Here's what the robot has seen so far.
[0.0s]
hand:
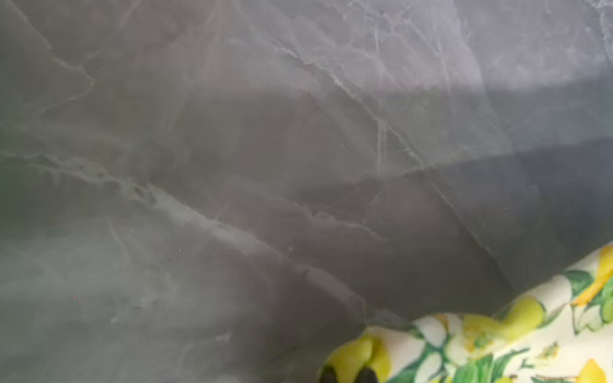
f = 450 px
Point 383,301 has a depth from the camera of 16.8 cm.
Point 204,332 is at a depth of 15.3 cm.
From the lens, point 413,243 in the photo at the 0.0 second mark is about 17.0 cm away.
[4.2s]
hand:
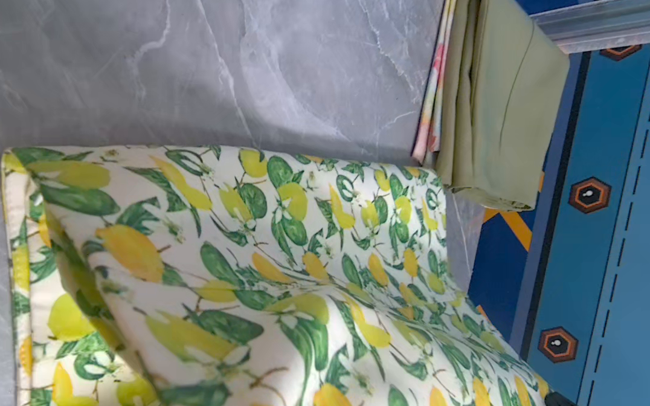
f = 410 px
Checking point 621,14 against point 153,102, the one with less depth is point 153,102.
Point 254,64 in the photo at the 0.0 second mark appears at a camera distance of 15.3 cm.
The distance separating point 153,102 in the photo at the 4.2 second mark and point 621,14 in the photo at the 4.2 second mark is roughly 65.7 cm.
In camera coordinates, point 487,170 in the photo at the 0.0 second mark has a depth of 17.7 cm.
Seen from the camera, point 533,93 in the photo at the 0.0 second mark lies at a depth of 18.1 cm.
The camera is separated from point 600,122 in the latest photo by 64.2 cm.
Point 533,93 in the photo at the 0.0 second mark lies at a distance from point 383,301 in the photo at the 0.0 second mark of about 10.4 cm.
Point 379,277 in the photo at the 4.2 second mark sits 30.7 cm from the camera.
